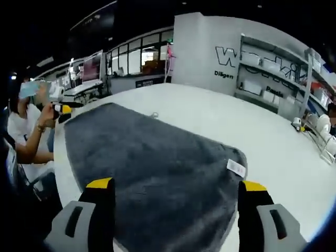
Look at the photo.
the small white label @ [236, 168] camera range (millimetres)	217
sensor-to-spot at pixel [145, 73] distance (millimetres)	2641
distance from the spot at pixel [136, 177] to the small white label @ [236, 168] (millimetres)	219
